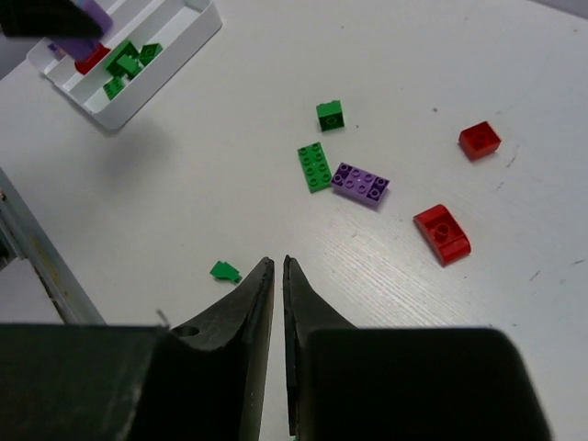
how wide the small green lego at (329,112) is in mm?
30 millimeters

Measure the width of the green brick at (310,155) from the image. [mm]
32 millimeters

